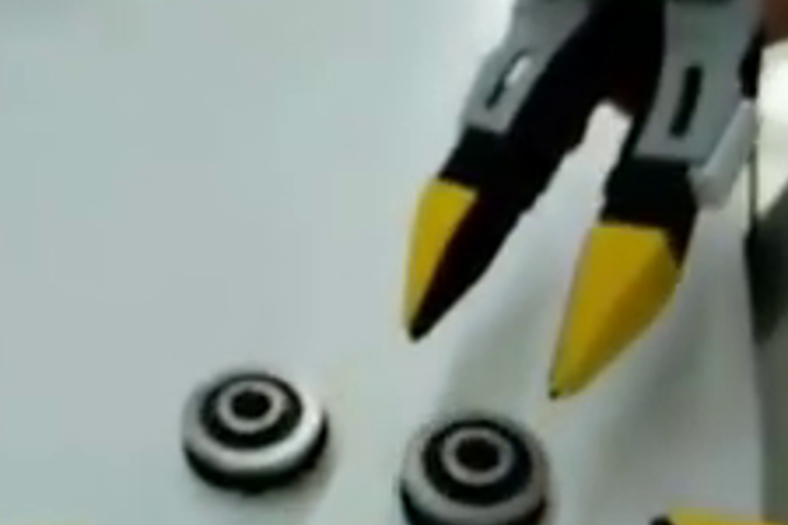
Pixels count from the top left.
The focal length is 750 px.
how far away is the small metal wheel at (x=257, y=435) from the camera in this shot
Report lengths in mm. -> 205
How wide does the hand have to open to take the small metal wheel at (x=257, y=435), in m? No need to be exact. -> 0.04
